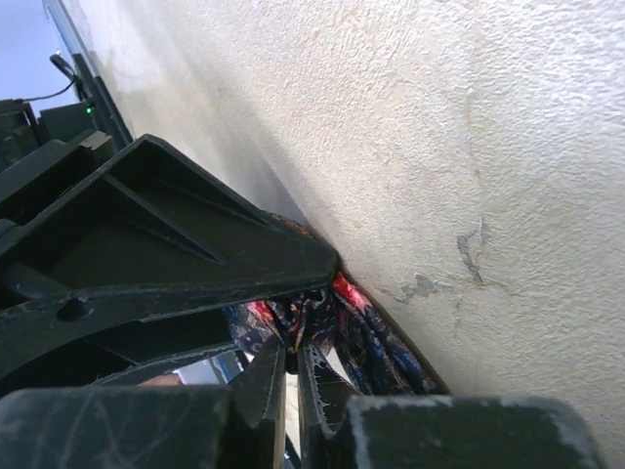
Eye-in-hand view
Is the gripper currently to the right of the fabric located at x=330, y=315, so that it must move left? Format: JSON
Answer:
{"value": false}
